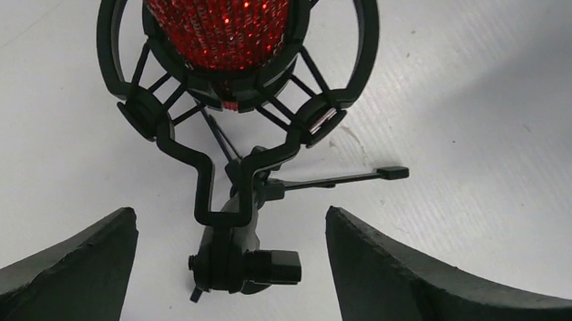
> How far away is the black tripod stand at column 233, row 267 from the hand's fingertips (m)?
0.028
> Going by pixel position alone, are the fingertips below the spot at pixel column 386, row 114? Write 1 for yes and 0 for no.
1
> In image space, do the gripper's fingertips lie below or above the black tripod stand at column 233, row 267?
above
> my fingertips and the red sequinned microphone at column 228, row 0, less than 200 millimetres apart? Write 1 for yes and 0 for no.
1
